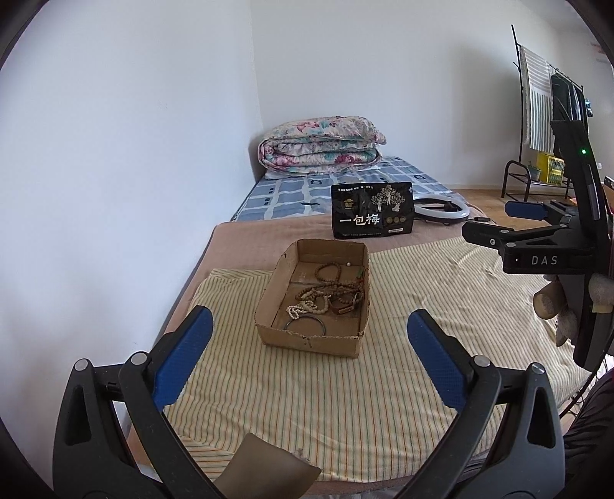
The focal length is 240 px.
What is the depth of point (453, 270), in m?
0.476
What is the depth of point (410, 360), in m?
0.314
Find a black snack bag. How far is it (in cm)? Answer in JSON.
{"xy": [365, 210], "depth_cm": 63.0}
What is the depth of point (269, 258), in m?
0.606
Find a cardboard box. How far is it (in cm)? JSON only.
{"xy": [292, 276], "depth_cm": 51.8}
